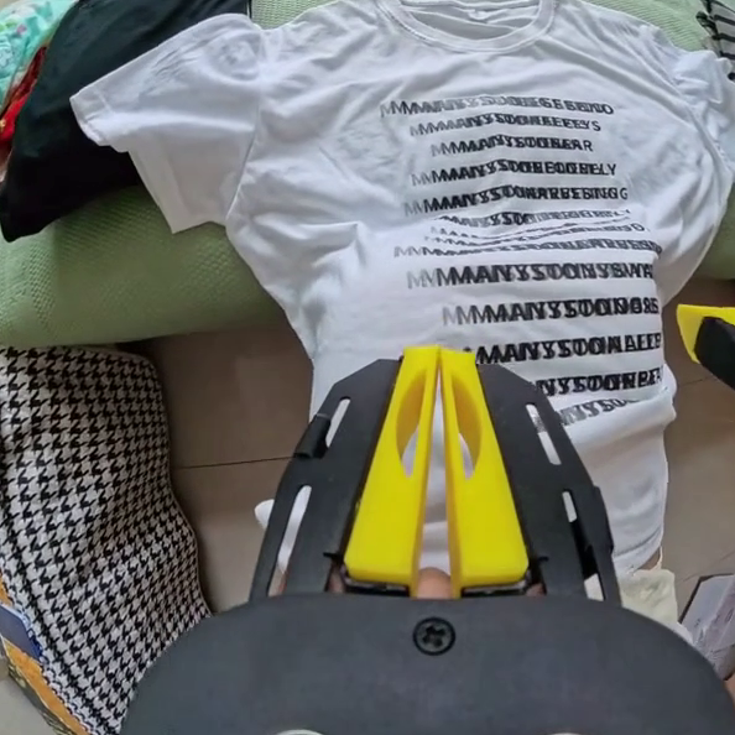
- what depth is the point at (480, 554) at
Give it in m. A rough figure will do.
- 0.06 m
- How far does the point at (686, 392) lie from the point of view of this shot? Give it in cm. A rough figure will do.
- 82 cm
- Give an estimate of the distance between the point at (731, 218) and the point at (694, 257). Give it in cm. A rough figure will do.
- 12 cm
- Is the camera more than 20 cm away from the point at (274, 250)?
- yep
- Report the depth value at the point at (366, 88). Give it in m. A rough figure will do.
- 0.33 m
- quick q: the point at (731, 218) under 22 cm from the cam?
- nope
